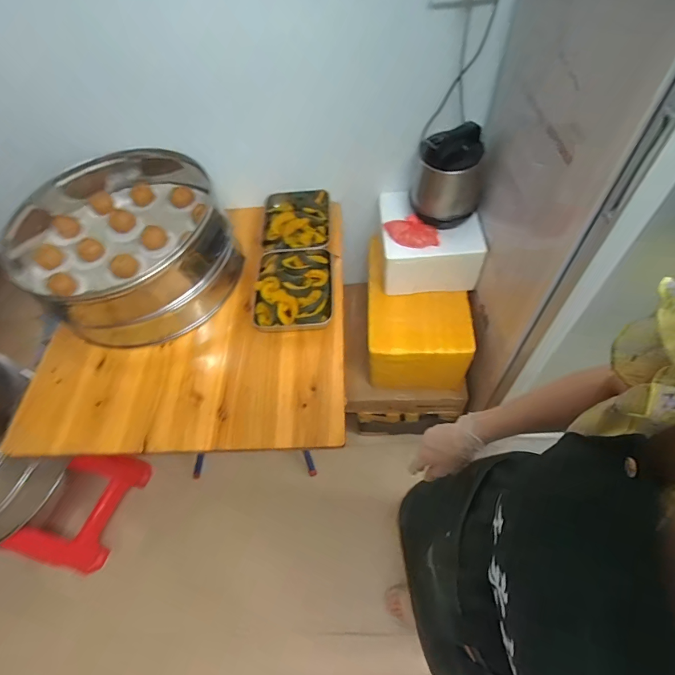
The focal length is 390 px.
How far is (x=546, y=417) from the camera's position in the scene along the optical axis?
0.52m

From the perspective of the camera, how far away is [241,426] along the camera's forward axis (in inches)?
32.79

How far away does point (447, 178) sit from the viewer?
3.067ft

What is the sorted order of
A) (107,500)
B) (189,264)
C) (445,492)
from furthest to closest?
(107,500) > (189,264) > (445,492)

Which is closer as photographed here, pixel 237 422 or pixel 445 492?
pixel 445 492

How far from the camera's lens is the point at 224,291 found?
103.7 centimetres

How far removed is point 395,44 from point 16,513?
1.51 meters

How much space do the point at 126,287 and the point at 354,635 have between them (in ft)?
3.91

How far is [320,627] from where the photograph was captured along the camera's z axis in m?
1.19

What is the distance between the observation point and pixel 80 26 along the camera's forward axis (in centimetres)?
97.5

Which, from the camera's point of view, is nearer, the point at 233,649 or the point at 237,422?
the point at 237,422

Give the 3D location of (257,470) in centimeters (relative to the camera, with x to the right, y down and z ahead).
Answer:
(-30.5, 50.2, 145.9)

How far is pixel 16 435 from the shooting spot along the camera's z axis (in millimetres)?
850

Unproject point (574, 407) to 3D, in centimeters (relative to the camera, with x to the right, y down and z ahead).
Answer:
(30.5, 9.0, 49.8)

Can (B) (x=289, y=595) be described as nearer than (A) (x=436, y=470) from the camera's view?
No

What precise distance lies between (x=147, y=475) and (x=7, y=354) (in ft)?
3.27

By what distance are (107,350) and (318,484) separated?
87.3cm

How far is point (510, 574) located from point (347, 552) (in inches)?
46.18

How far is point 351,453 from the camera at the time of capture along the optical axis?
1.48 metres

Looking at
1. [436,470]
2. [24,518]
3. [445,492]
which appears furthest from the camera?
[24,518]

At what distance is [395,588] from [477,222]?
1.17 meters

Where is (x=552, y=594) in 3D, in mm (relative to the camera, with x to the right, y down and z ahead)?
(160, 192, 288)

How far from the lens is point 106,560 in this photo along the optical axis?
1317 millimetres
